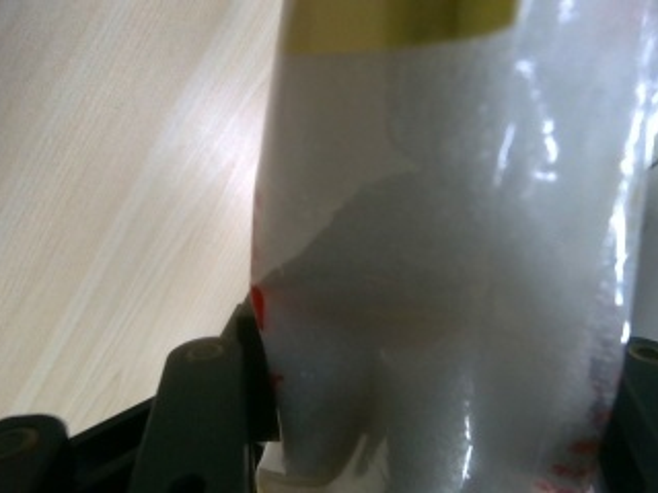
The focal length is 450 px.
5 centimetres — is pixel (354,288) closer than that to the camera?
No.

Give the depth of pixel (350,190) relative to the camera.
6.4 centimetres.

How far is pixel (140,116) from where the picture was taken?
20.8 centimetres.

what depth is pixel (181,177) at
25.2 centimetres.

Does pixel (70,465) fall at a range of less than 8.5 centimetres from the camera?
Yes.

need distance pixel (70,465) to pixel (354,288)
4.6 centimetres.

